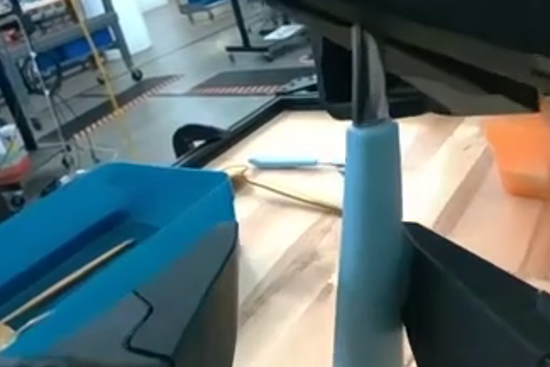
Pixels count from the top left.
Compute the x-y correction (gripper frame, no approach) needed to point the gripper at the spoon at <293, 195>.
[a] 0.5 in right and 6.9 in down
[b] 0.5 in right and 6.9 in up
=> [a]
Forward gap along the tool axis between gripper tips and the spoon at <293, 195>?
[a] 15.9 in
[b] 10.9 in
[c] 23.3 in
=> [a]
